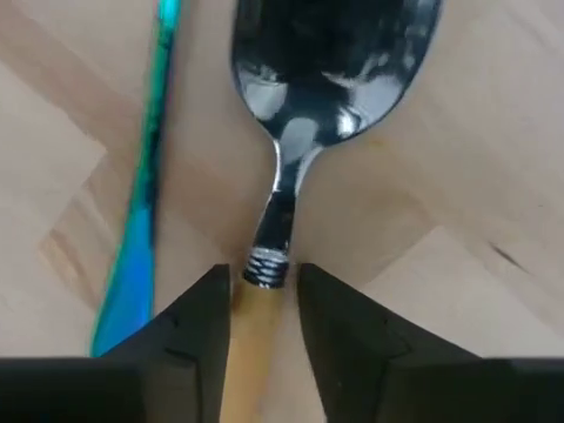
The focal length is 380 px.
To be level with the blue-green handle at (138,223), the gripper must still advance 6 millimetres.
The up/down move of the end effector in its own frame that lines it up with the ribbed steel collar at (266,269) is 5 millimetres up.
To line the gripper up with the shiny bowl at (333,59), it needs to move 12 millimetres to the right.
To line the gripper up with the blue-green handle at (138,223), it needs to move 38 millimetres to the left.
